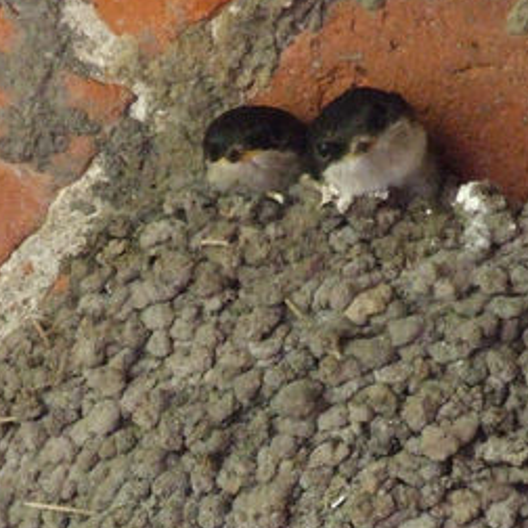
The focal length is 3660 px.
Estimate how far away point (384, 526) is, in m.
0.802
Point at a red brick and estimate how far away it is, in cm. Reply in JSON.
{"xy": [464, 78], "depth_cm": 83.8}
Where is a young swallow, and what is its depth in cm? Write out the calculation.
Pixel: (371, 147)
Opposite edges: (311, 124), (438, 174)
Size in the image = sqrt((438 - 311)^2 + (174 - 124)^2) = 136 px
Physical size: about 3.1 cm
Distance = focal length * physical size / size in the image = 3660 * 3.1 / 136 = 83.4 cm
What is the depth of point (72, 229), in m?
0.841
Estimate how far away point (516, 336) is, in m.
0.823
